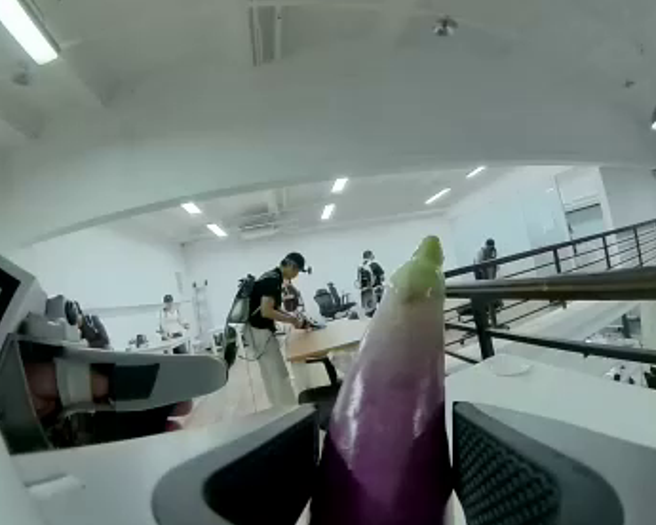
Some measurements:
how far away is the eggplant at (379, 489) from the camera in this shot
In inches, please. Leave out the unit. 2.8
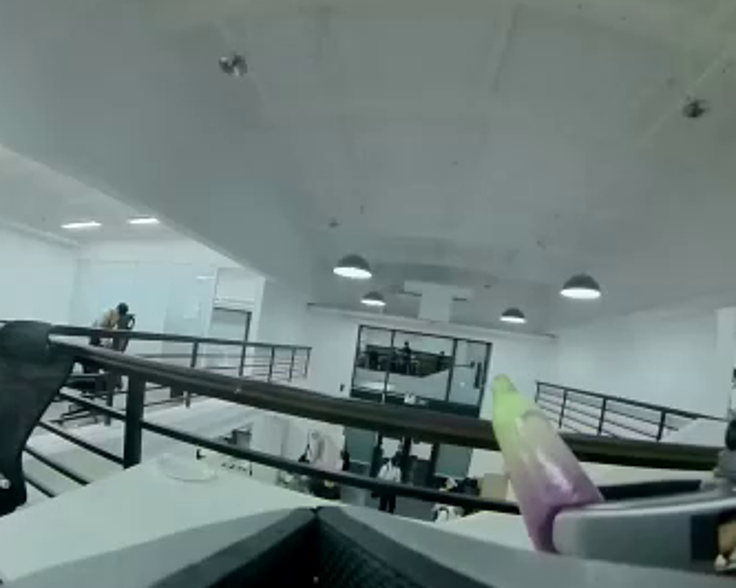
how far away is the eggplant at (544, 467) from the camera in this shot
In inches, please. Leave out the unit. 6.2
